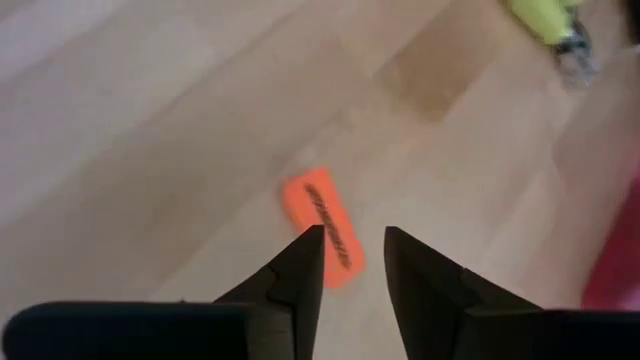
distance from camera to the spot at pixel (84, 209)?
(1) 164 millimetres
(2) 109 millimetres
(2)
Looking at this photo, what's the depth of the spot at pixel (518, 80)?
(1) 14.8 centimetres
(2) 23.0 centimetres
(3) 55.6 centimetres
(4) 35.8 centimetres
(2)
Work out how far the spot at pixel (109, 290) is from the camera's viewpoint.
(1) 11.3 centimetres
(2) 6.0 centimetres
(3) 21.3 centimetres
(1)
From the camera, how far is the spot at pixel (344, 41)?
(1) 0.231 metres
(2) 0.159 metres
(2)
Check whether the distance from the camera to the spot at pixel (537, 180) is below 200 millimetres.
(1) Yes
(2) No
(2)
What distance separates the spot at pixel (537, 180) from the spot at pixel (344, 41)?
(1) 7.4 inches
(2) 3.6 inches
(1)
